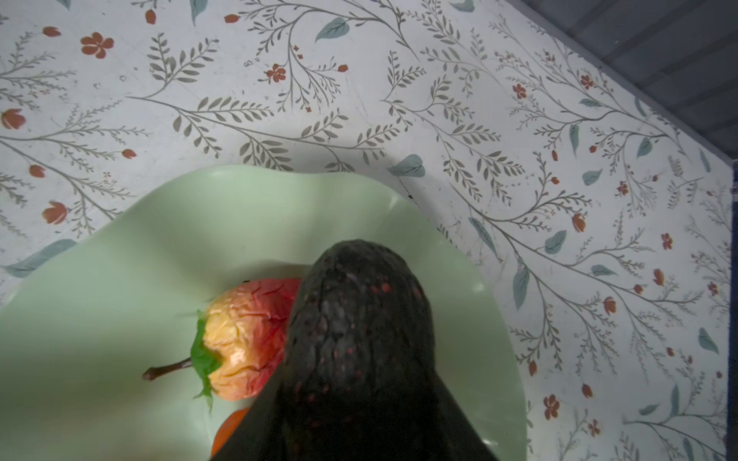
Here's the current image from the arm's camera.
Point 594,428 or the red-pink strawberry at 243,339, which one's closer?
The red-pink strawberry at 243,339

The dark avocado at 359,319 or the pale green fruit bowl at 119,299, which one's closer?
The dark avocado

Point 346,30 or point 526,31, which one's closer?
Point 346,30

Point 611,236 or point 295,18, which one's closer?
Point 295,18

